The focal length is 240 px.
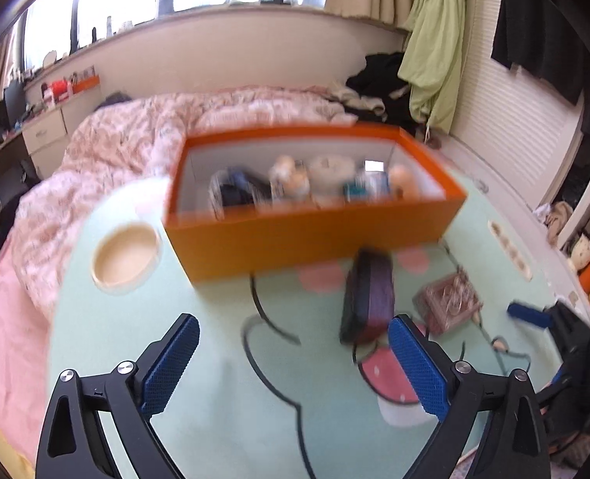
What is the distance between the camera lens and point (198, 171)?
0.700ft

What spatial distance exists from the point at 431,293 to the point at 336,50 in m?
1.359

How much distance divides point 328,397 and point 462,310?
113 mm

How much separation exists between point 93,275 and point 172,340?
15.4 centimetres

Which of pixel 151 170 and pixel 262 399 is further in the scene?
pixel 151 170

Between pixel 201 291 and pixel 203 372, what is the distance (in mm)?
59

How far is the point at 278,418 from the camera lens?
0.108m

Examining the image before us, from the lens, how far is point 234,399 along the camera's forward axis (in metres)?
0.114

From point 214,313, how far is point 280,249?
6.3cm

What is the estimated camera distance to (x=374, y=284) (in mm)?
131

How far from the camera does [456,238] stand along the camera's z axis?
0.216 metres

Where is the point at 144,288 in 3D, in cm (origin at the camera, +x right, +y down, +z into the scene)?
(-11.6, 3.7, 15.6)

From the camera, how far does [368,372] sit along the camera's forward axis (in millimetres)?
130

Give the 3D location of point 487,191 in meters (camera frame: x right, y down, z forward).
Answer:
(0.740, -0.194, 0.686)

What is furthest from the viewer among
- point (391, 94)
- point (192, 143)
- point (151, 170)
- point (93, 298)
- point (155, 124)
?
point (391, 94)

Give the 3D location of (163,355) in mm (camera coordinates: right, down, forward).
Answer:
(-48, 42, 70)

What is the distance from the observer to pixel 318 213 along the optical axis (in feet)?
0.453

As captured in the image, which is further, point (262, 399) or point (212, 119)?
point (212, 119)

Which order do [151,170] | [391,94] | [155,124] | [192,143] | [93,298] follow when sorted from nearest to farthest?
[93,298] < [192,143] < [151,170] < [155,124] < [391,94]

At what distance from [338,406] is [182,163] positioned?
20.7cm

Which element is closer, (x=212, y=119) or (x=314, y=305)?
(x=314, y=305)

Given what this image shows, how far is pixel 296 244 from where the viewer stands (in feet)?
0.518

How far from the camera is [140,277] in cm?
16.2
